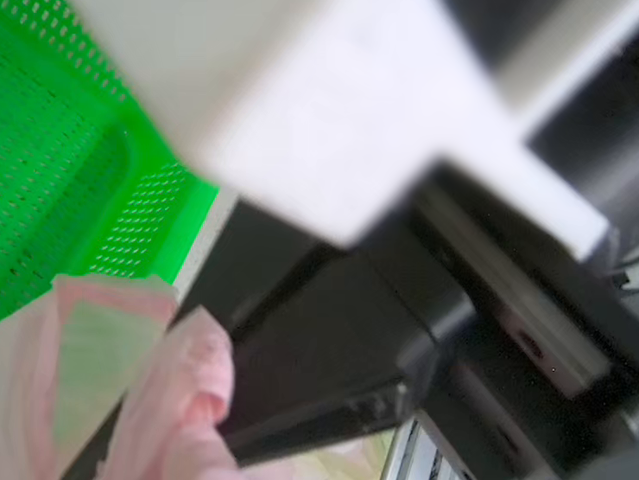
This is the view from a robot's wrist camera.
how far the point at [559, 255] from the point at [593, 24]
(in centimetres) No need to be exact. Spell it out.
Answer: Five centimetres
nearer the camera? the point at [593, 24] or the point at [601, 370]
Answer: The point at [593, 24]
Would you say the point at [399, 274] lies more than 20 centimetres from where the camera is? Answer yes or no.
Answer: No
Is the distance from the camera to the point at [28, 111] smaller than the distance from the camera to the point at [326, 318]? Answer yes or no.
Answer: No
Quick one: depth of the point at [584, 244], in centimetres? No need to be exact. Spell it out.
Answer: Ten centimetres
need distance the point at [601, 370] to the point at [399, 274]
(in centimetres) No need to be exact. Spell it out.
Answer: Three centimetres
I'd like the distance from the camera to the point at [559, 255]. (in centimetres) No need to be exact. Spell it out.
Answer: Ten centimetres
